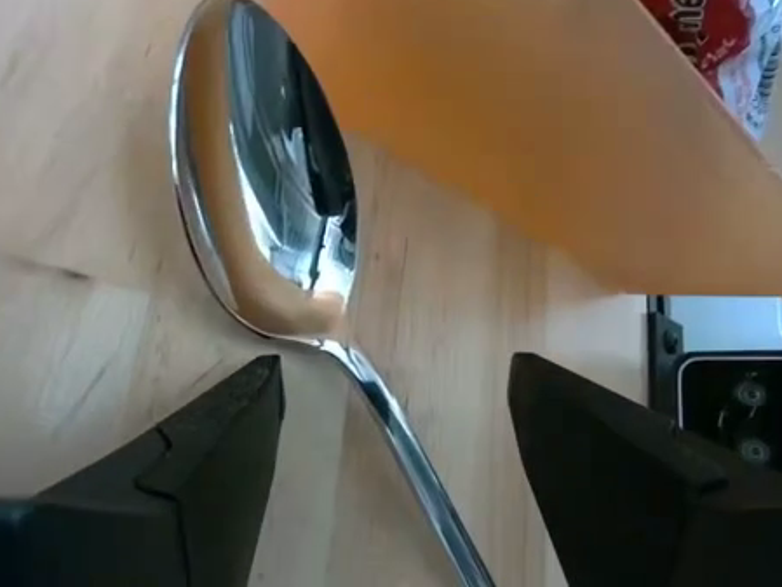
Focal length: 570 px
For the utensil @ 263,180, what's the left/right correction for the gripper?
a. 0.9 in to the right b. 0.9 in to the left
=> b.
